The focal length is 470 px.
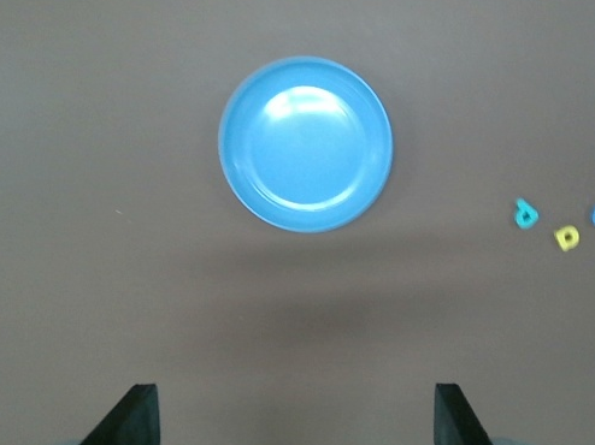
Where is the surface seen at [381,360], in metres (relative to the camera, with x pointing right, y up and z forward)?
(0.108, -0.178, 0.597)

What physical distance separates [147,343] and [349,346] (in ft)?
0.863

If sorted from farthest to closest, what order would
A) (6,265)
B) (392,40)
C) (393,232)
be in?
(6,265), (393,232), (392,40)

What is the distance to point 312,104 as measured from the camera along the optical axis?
539mm

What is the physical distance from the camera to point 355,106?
21.02 inches

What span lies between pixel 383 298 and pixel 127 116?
0.383 metres

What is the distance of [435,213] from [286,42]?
0.267 meters

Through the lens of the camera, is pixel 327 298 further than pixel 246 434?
No

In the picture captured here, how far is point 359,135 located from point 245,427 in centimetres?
41.3

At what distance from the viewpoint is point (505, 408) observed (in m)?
0.593

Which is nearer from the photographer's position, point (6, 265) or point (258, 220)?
point (258, 220)

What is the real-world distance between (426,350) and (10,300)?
21.36 inches

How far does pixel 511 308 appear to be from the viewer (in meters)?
0.569

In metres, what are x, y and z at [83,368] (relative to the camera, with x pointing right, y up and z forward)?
(-0.282, -0.194, 0.635)

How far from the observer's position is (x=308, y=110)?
54.0cm

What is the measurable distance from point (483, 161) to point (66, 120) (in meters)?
0.502

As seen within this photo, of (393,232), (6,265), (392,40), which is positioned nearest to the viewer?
(392,40)

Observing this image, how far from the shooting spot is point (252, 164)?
555mm

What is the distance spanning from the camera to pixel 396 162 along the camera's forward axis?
1.803 ft

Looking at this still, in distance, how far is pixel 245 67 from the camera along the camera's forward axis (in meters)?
0.546

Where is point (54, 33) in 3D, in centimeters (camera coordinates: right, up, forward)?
(-28.3, 22.2, 55.8)

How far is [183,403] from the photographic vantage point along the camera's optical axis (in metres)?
0.633

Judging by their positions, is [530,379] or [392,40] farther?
[530,379]
